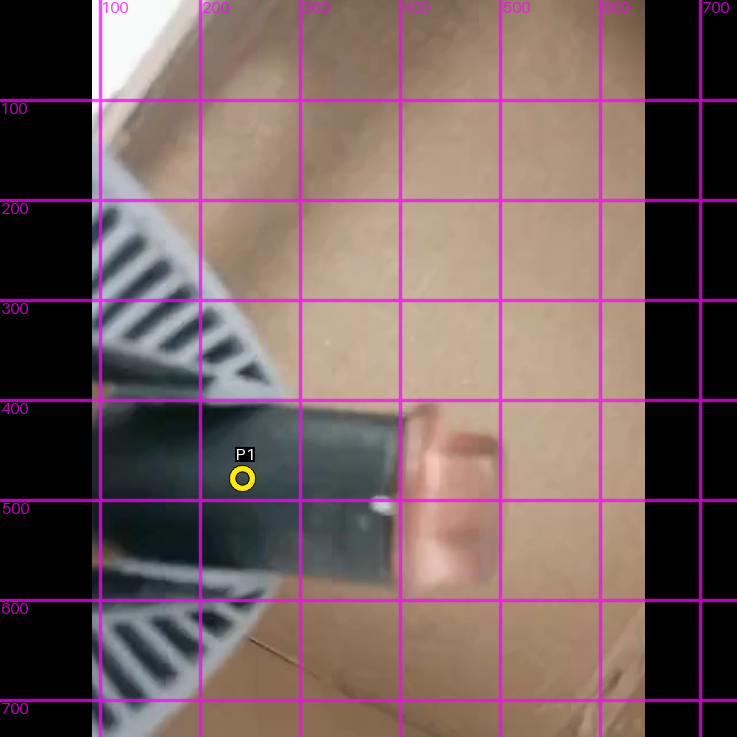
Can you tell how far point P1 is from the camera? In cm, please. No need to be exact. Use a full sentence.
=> Looking through the camera, point P1 is about 10 centimeters away.
